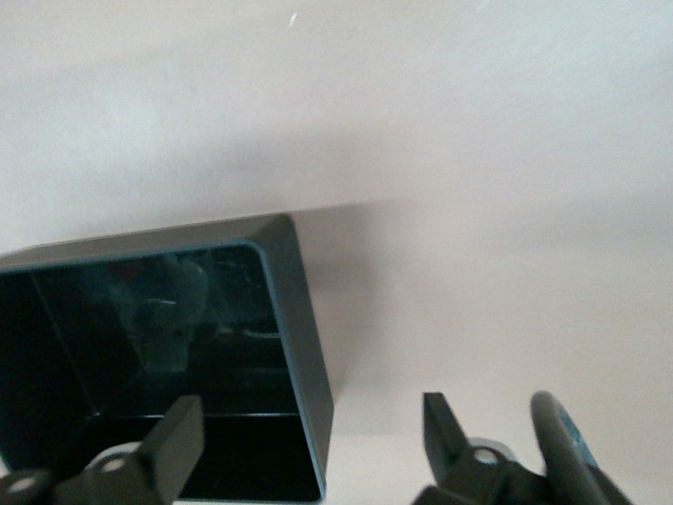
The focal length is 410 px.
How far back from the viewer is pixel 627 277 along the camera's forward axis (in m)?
0.329

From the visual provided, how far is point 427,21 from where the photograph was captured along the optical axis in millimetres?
290

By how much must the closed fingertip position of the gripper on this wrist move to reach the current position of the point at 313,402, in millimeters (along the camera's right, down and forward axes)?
(-9, 58, 158)

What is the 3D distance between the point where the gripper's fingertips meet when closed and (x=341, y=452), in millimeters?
325

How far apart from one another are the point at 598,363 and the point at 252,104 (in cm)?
37.5

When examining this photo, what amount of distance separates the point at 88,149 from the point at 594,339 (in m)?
0.480

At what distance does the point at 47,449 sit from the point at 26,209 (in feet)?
0.757

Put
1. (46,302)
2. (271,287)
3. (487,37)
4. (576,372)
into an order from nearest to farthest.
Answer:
1. (271,287)
2. (487,37)
3. (576,372)
4. (46,302)

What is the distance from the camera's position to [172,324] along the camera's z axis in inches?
15.86

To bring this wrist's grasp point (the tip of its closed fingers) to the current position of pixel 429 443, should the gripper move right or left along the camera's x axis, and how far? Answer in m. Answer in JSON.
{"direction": "right", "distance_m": 0.042}

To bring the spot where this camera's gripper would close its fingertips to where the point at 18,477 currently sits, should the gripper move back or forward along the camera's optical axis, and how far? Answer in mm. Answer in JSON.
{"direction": "back", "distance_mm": 66}

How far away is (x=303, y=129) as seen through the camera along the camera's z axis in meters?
0.333

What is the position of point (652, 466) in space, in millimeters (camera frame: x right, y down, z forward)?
(299, 203, 386)

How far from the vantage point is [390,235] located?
0.351 m

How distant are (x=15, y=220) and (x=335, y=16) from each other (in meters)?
0.366

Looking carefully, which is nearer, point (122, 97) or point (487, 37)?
point (487, 37)

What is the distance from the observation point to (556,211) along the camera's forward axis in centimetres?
32.0

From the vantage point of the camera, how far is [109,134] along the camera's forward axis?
1.168 feet

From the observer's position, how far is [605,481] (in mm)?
96

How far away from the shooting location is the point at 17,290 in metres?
0.373

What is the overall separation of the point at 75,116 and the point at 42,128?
38mm

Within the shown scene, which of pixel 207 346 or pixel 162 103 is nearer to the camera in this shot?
pixel 162 103

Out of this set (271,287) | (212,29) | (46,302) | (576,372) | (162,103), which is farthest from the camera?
(46,302)

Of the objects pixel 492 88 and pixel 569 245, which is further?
pixel 569 245

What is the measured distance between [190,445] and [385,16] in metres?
0.297

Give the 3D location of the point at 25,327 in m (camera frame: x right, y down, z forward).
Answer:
(-0.293, 0.069, 0.376)

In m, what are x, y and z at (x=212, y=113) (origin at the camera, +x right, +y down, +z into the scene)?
(-0.106, -0.119, 0.341)
